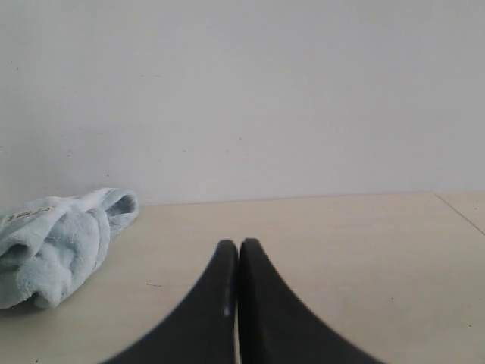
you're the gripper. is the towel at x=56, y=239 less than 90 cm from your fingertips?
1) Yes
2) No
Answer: 1)
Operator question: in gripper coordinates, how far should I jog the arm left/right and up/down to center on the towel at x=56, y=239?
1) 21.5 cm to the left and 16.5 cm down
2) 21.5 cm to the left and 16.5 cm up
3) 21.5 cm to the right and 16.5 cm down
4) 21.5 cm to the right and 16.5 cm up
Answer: 1)
